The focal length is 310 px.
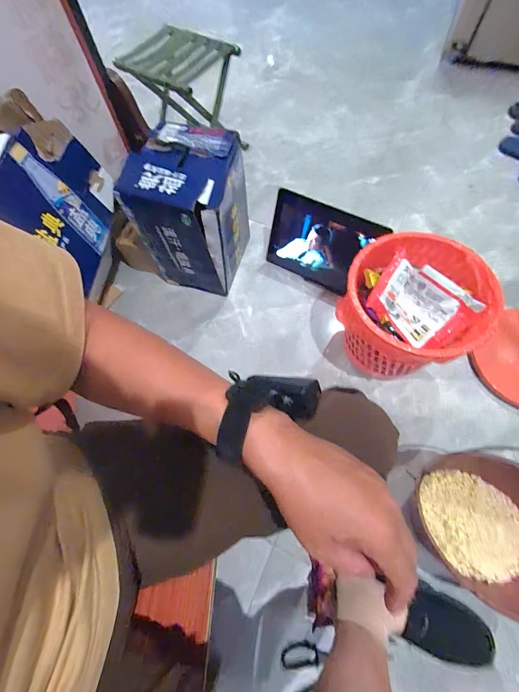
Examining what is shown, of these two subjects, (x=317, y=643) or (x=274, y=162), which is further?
(x=274, y=162)

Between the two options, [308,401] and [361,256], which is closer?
[308,401]

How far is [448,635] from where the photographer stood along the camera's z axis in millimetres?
493

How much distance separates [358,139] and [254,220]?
1.847 feet

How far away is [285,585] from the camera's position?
61.6cm

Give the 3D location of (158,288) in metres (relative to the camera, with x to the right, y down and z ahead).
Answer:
(-0.315, -0.180, 0.954)

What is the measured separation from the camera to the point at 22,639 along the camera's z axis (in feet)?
0.616

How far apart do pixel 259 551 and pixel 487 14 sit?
218.2cm

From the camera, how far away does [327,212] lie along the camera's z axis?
75.7cm

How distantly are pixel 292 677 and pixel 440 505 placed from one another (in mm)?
414

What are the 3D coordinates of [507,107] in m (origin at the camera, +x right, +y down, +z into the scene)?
(1.028, -0.986, 1.271)

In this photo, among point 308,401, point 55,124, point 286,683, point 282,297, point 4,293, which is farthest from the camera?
point 282,297

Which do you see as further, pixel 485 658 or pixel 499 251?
pixel 499 251

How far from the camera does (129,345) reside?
0.272 meters

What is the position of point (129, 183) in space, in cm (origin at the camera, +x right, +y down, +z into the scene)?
(-26.6, -33.1, 62.8)

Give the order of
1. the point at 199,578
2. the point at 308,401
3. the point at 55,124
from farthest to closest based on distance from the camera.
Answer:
the point at 55,124 > the point at 199,578 > the point at 308,401

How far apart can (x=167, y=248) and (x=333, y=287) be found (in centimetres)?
46.4

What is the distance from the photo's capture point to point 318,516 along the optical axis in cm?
21.6

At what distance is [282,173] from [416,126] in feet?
1.832

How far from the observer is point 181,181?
0.632 m

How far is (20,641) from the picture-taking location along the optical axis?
18.5 cm

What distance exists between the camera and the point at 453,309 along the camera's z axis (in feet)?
1.980

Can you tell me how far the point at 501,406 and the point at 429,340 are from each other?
11.32 inches
